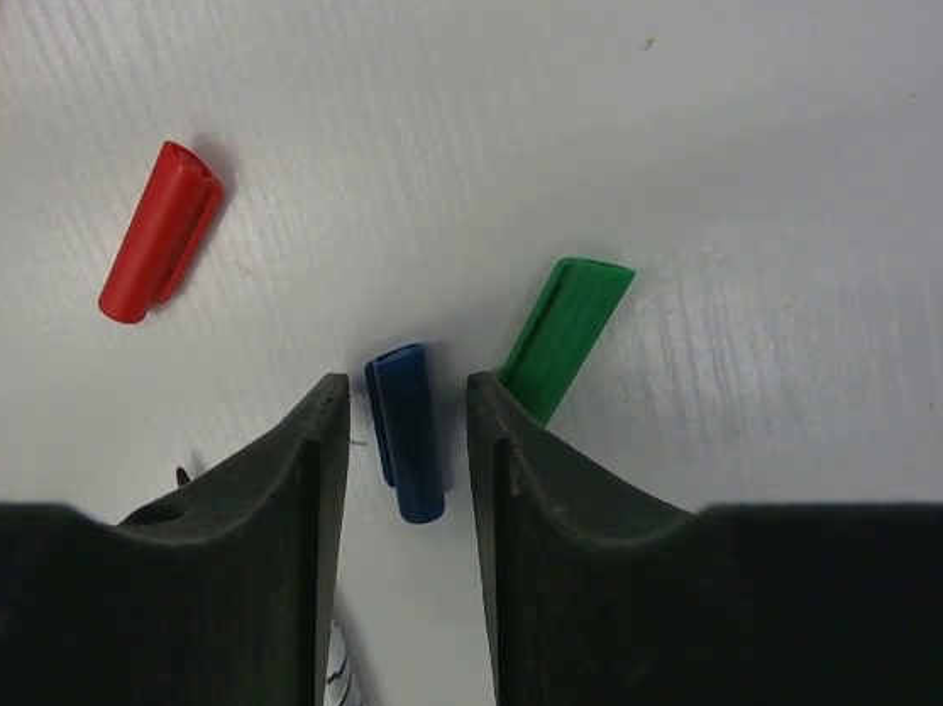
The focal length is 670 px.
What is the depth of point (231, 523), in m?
0.07
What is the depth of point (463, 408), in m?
0.15
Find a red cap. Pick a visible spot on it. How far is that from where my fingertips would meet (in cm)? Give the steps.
Where the fingertips would meet: at (407, 387), depth ≈ 15.0 cm
Red cap: at (181, 198), depth ≈ 13.9 cm
Ahead = object depth - fingertip depth = 13.9 - 15.0 = -1.1 cm
Right of the fingertips ≈ -4.7 cm
Down from the fingertips ≈ -4.1 cm
Total distance = √(ahead² + right² + down²) = √((-1.1)² + (-4.7)² + (-4.1)²) = 6.3 cm
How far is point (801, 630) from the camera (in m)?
0.03
